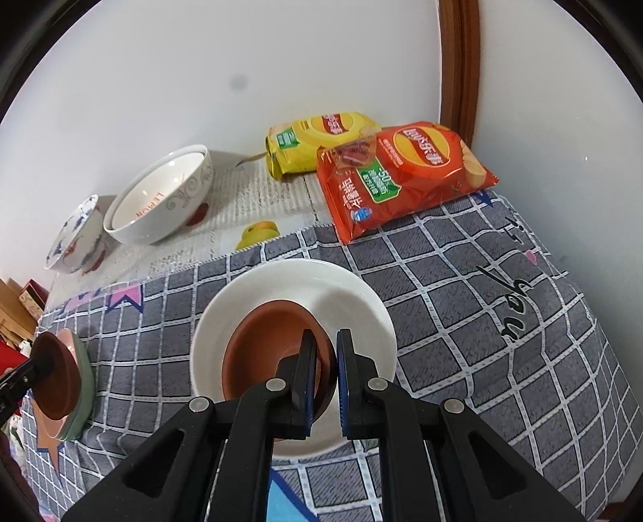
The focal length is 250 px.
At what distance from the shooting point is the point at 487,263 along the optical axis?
0.200 meters

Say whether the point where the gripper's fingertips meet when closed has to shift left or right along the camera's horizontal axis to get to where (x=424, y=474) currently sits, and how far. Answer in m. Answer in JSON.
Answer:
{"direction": "right", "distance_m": 0.022}

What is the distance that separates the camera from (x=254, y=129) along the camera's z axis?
360 millimetres

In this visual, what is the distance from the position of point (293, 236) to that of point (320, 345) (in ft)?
0.516

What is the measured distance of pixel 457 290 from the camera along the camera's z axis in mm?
186

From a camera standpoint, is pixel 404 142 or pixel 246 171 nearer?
pixel 404 142

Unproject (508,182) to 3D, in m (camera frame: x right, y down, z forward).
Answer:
(0.330, -0.165, 0.337)

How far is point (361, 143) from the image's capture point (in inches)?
8.99

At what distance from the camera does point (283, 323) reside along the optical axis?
125mm

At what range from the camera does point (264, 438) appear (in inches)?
2.21

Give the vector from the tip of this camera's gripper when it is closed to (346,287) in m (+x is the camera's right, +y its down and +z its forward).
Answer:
(0.011, -0.028, 0.025)

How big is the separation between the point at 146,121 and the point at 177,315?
34.6cm

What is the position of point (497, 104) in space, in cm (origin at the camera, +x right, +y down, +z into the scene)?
(29.5, -29.2, 27.3)

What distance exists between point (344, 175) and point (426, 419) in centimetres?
21.1

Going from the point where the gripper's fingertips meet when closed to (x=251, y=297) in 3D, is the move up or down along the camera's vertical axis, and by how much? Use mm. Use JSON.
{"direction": "up", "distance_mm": 20}

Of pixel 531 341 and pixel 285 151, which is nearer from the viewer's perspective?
pixel 531 341

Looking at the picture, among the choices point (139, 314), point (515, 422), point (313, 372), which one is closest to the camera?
point (313, 372)

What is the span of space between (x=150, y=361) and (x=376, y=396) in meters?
0.233

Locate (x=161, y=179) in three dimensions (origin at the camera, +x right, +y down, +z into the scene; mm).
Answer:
(-288, -164, 340)

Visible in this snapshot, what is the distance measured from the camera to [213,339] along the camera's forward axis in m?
0.147

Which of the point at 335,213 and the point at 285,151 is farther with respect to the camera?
the point at 285,151

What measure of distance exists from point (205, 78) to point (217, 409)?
434mm

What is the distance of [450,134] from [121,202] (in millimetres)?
489

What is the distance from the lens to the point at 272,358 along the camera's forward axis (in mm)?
126

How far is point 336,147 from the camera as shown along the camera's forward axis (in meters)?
0.233

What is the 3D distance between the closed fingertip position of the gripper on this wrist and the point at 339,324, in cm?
3.2

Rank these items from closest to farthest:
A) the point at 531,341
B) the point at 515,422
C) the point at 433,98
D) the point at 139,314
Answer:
the point at 515,422
the point at 531,341
the point at 139,314
the point at 433,98
